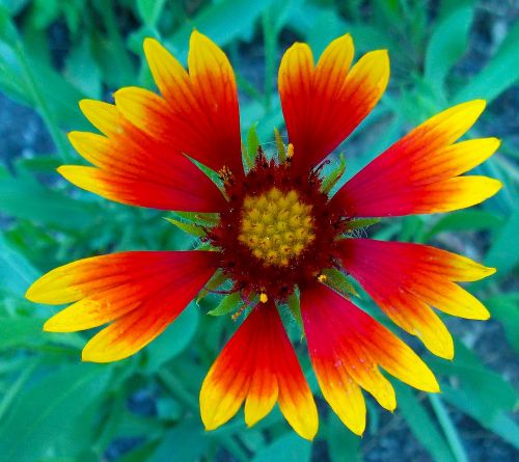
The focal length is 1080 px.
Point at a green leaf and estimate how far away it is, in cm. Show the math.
Position in the image: (475, 384)
Endpoints: (432, 358), (509, 410)
Size in the image = sqrt((509 - 432)^2 + (410 - 358)^2) = 93 px
Real size ≈ 1.6 cm
Distance = focal length * real size / size in the image = 1080 * 1.6 / 93 = 18.6 cm
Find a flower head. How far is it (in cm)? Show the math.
Position in the image: (276, 231)
Endpoints: (60, 172), (492, 272)
Size in the image = sqrt((492 - 60)^2 + (272 - 172)^2) = 443 px
Real size ≈ 6.3 cm
Distance = focal length * real size / size in the image = 1080 * 6.3 / 443 = 15.4 cm
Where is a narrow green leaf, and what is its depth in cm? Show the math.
Position in the image: (447, 45)
Endpoints: (431, 82), (465, 6)
Size in the image = sqrt((465 - 431)^2 + (82 - 6)^2) = 83 px
Real size ≈ 1.5 cm
Distance = focal length * real size / size in the image = 1080 * 1.5 / 83 = 19.5 cm
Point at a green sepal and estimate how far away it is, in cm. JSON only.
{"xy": [251, 146], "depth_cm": 15.7}
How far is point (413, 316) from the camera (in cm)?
15.1
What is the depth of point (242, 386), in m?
0.149
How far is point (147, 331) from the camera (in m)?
0.147
